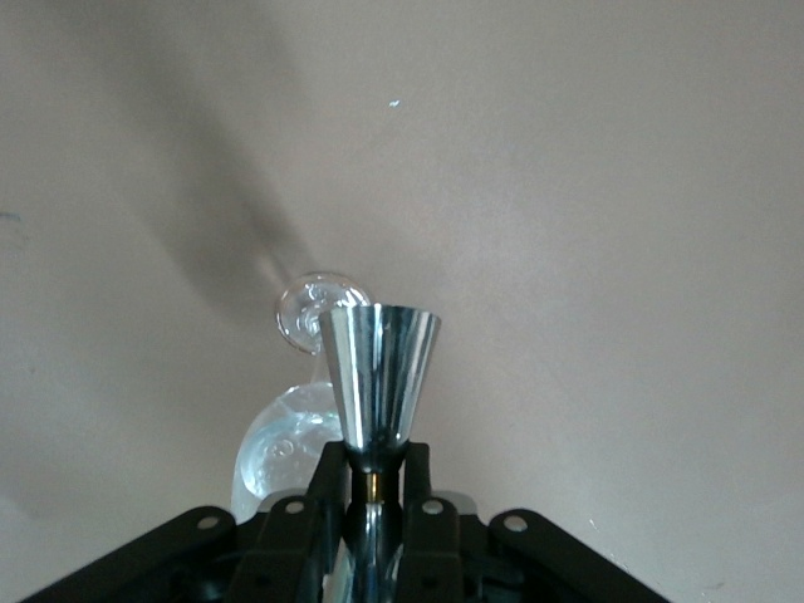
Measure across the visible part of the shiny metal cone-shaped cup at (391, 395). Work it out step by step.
True span: about 4.6 cm
Opposite edges: (376, 304), (402, 456)
Span in pixels = sqrt((402 - 376)^2 + (456 - 304)^2) = 154 px
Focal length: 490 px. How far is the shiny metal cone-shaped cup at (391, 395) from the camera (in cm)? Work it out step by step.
Distance from the camera = focal length * true span / span in pixels = 490 * 4.6 / 154 = 14.6 cm
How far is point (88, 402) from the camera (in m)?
0.37
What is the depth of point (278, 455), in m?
0.23
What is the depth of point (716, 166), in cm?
33.1
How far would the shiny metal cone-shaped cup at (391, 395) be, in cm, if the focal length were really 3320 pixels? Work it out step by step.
Distance from the camera = focal length * true span / span in pixels = 3320 * 4.6 / 154 = 99.2 cm
